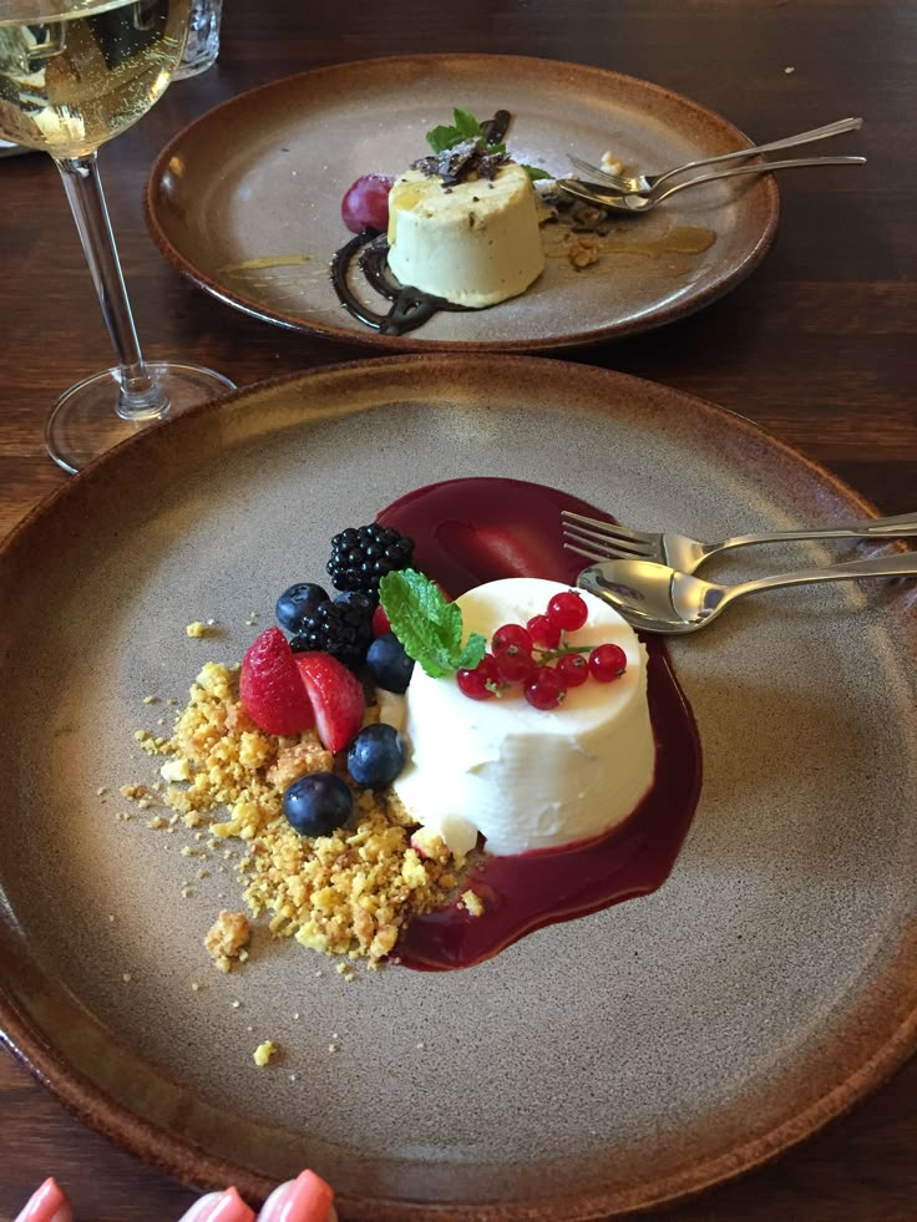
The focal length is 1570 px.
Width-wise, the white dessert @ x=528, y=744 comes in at 7.7 centimetres.
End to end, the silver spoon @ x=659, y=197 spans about 13.1 centimetres.
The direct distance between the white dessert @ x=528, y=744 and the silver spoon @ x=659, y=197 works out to 32.6 centimetres.
